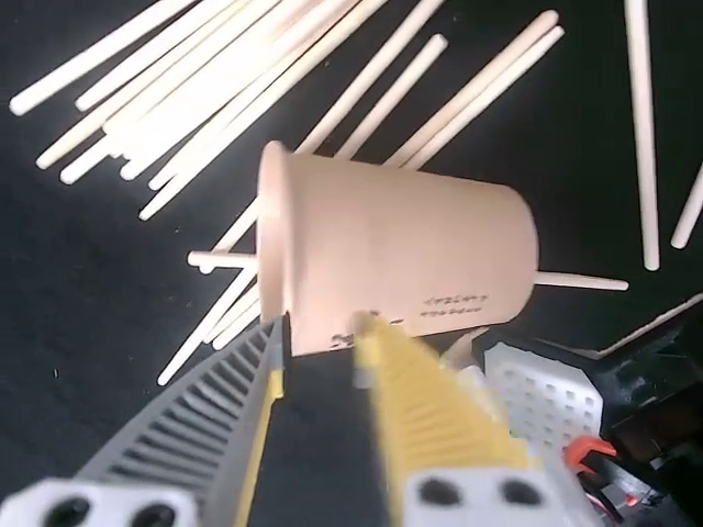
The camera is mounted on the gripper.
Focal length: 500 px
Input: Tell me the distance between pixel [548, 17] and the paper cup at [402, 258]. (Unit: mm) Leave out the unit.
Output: 111
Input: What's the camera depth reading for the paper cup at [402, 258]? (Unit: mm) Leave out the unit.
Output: 152
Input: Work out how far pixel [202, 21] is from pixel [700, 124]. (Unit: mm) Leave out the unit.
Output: 198
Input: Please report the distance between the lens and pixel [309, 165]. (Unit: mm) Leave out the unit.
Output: 146
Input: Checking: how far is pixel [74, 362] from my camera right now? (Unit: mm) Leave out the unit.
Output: 241
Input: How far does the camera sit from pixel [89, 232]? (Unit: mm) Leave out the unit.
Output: 215
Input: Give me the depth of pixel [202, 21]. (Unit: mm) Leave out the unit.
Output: 183
